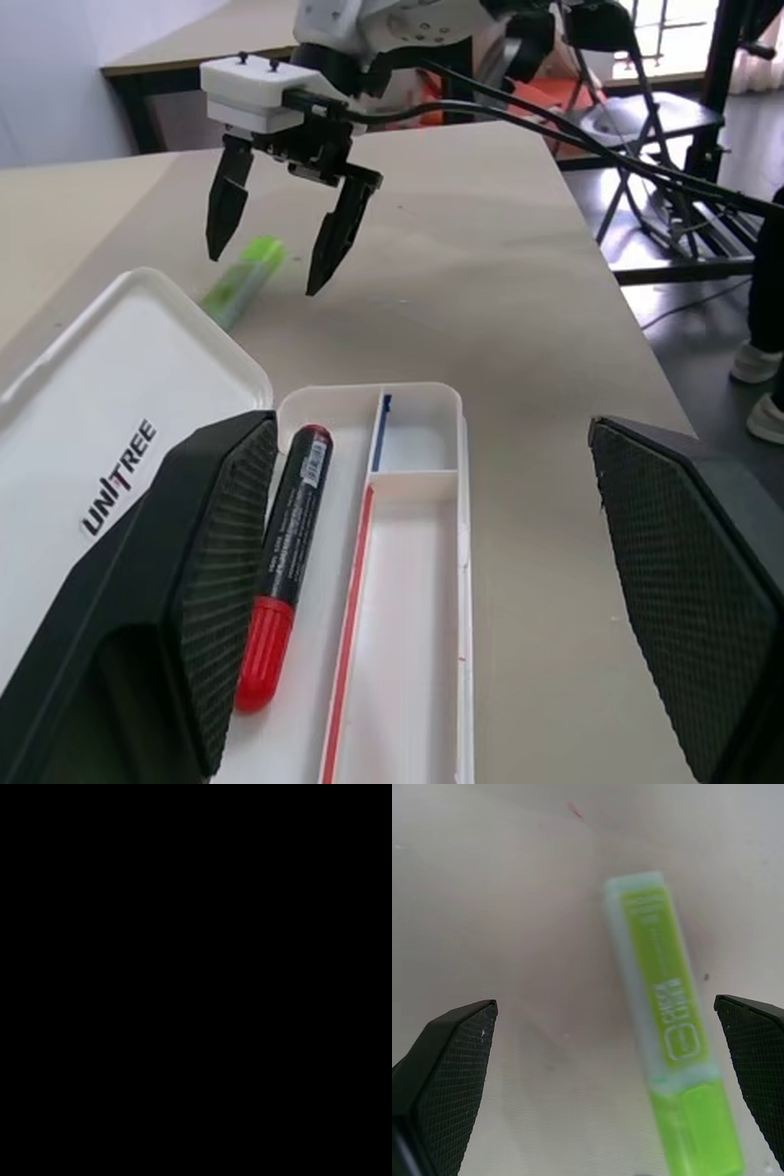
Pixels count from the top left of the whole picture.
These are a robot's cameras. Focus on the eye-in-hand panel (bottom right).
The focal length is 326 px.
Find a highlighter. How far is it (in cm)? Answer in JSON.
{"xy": [662, 1007], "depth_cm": 11.5}
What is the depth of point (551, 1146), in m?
0.109
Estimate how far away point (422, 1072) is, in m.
0.060
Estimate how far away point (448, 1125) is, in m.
0.065
